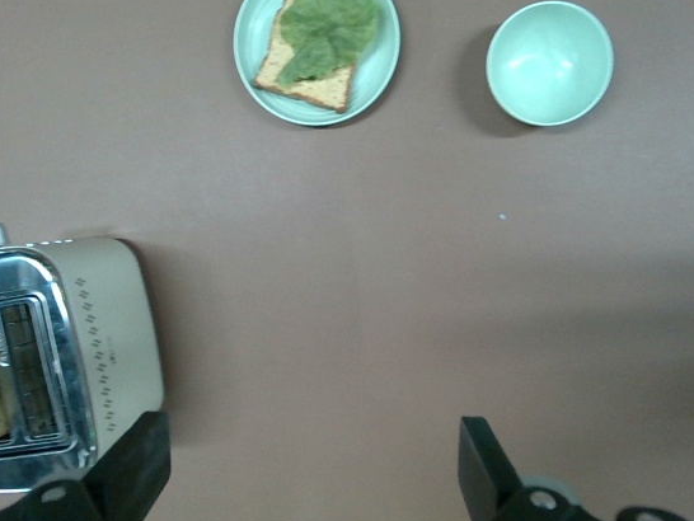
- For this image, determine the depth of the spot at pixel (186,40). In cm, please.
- Maybe 62.1 cm.
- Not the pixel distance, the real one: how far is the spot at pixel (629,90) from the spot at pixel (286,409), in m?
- That's roughly 0.590 m.
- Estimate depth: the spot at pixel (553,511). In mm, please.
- Roughly 101 mm.
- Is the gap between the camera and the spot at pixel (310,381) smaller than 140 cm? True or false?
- true
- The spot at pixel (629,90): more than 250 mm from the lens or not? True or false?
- true
